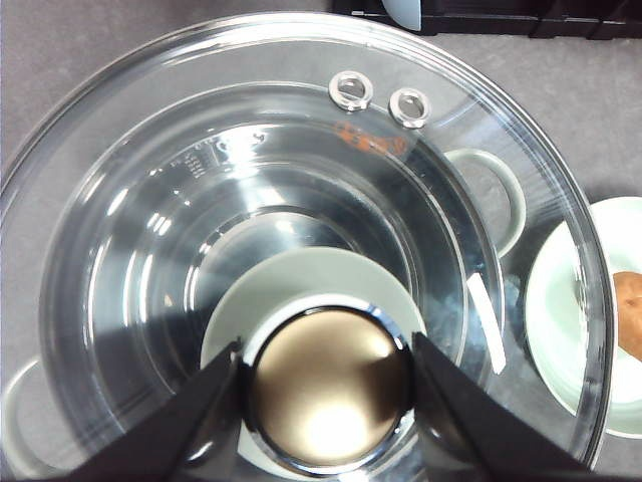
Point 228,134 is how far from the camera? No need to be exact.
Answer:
Around 8 in.
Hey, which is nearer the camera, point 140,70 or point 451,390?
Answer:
Point 451,390.
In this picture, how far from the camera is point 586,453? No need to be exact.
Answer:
Around 7 in.
